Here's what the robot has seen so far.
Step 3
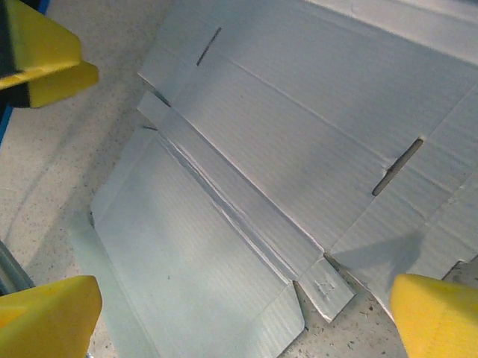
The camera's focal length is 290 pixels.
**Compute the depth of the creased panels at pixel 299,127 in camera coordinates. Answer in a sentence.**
Relative to the camera, the creased panels at pixel 299,127 sit at a depth of 0.203 m.

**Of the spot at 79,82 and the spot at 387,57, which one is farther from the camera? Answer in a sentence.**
Comparing the spot at 79,82 and the spot at 387,57, the more distant object is the spot at 79,82.

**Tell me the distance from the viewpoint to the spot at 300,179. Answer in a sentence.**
The image puts the spot at 300,179 at a depth of 0.196 m.

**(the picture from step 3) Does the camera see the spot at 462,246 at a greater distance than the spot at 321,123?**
no

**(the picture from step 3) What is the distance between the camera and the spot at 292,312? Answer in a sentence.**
Seen from the camera, the spot at 292,312 lies at a depth of 0.183 m.

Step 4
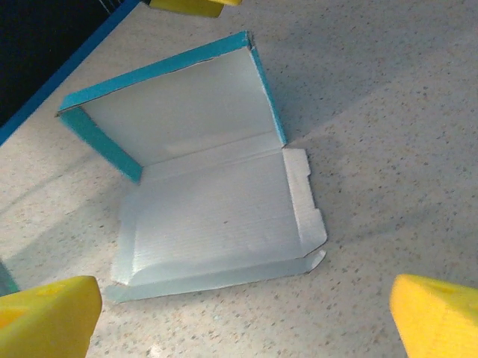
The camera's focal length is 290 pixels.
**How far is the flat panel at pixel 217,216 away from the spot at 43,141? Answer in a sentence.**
From the flat panel at pixel 217,216 to the spot at 43,141 it is 0.381 m.

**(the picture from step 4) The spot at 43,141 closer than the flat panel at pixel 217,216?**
no

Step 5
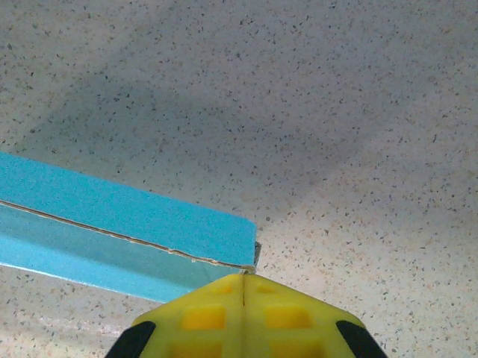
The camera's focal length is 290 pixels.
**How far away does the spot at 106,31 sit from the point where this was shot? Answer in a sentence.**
The scene depth at the spot at 106,31 is 0.249 m.

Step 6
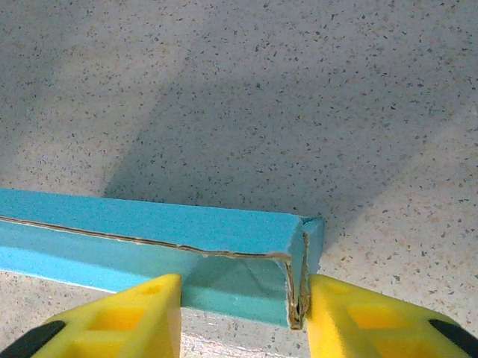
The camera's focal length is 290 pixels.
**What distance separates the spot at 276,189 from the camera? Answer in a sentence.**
Seen from the camera, the spot at 276,189 lies at a depth of 0.220 m.

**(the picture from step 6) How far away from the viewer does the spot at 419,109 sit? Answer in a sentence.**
In camera coordinates, the spot at 419,109 has a depth of 0.195 m.

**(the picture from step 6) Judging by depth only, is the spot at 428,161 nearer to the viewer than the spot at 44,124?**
yes

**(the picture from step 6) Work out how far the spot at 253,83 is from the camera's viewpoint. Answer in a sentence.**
The camera is separated from the spot at 253,83 by 0.233 m.

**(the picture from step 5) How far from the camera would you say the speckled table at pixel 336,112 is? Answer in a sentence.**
The speckled table at pixel 336,112 appears at a camera distance of 0.257 m.

